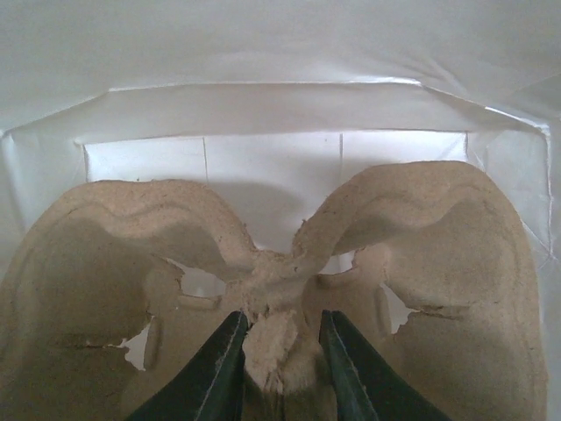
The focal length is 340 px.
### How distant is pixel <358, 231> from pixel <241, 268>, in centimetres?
4.0

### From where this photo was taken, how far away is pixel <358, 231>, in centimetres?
10.6

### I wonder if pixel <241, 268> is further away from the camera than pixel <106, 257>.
no

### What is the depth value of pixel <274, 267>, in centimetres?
8.4

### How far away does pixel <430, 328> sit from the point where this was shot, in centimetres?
13.4

